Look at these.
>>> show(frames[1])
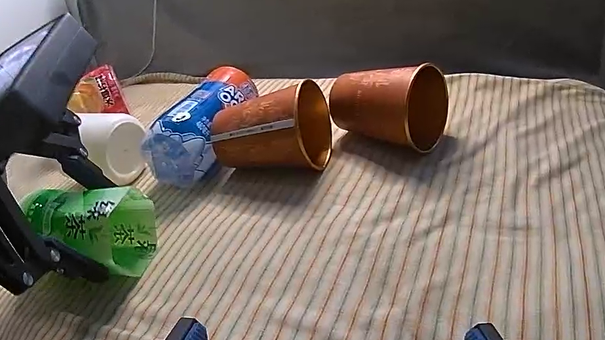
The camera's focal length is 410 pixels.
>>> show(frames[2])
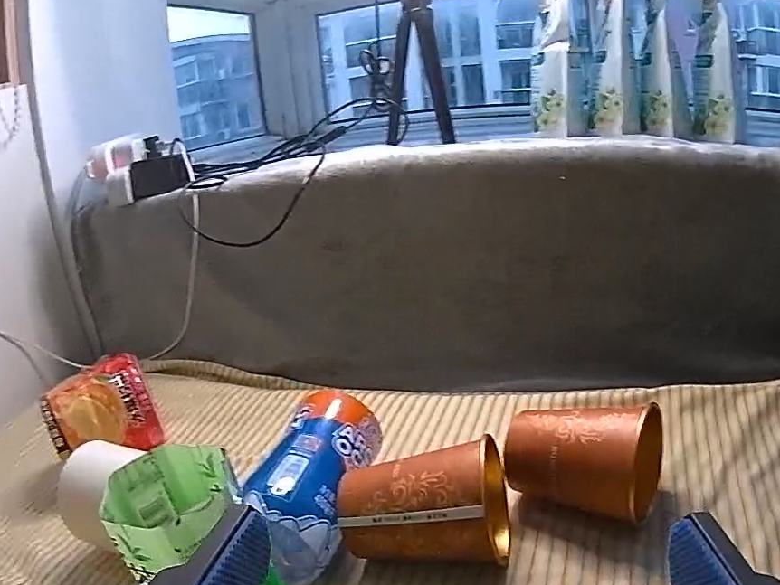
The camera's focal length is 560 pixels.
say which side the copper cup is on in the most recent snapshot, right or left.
right
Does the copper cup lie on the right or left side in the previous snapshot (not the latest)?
right
